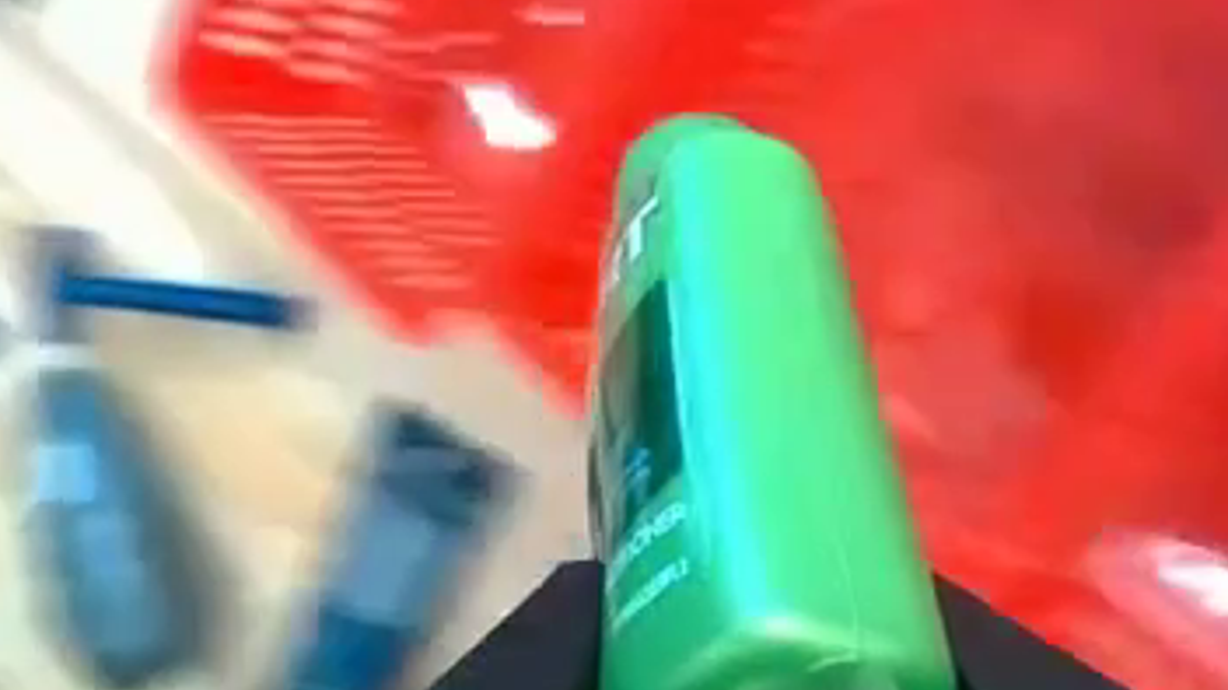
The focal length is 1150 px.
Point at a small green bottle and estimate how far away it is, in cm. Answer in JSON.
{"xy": [739, 562], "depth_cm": 8.0}
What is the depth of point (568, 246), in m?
0.257
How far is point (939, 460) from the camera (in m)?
0.245
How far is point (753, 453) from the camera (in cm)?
8.7
